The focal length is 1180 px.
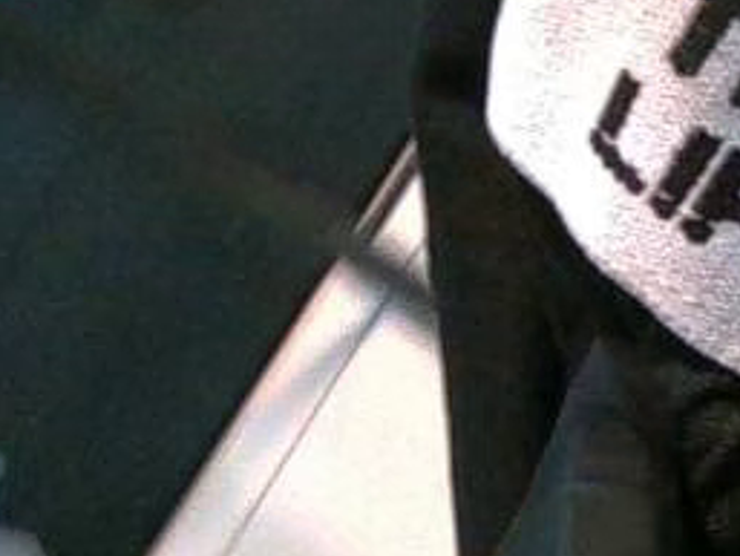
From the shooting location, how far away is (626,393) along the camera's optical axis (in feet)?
0.285

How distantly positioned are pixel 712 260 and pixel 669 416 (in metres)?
0.012

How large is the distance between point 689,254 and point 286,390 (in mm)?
1013

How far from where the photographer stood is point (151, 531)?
111.9cm

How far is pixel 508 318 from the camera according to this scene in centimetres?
11.1

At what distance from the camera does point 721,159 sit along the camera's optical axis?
3.27 inches

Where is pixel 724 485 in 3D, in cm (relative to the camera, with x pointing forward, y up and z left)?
(8.2, -1.5, -2.6)

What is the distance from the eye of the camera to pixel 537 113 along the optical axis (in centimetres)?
8.9

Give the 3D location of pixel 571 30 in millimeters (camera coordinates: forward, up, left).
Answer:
(87, 19, -15)

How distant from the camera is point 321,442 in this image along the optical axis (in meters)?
1.045

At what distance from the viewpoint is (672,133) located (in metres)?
0.084

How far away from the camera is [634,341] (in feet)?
0.297

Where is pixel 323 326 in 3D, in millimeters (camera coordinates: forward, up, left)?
(1088, -44, 37)

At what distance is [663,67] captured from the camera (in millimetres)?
83
